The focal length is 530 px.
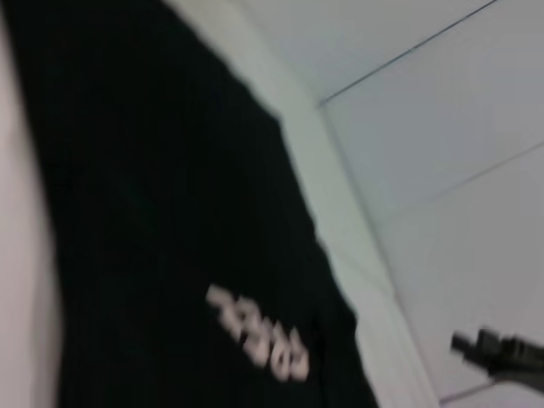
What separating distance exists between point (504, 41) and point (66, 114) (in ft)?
3.578

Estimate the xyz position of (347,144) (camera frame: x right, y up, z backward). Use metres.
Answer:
(0.184, 0.145, -1.298)

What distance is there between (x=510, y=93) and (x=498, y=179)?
19.8cm

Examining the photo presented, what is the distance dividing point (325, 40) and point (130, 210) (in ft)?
3.224

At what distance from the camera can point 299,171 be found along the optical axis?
2.851 feet

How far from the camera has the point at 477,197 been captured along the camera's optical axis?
42.39 inches

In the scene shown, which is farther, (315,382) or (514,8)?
(514,8)

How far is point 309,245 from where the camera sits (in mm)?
699

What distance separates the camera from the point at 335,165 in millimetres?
1184

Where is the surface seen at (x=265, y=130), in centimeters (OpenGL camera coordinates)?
(-1.0, 10.9, -78.7)

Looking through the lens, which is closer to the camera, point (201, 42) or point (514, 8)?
point (201, 42)

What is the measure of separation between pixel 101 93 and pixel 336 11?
2.851 feet

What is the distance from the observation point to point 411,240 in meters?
1.109

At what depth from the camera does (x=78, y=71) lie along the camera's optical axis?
0.399 meters

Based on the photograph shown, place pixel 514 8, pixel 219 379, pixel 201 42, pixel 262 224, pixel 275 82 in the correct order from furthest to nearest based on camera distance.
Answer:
1. pixel 514 8
2. pixel 275 82
3. pixel 201 42
4. pixel 262 224
5. pixel 219 379

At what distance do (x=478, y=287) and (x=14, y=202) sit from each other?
90.1cm

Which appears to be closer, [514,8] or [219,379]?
[219,379]

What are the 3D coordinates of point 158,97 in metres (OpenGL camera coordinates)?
(-0.107, 0.101, -0.506)

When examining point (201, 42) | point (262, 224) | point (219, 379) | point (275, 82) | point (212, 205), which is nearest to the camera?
point (219, 379)

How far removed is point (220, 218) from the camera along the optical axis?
19.67 inches

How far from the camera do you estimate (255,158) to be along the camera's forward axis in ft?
2.233

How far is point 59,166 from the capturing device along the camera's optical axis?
12.59 inches

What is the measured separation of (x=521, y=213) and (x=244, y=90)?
23.25 inches
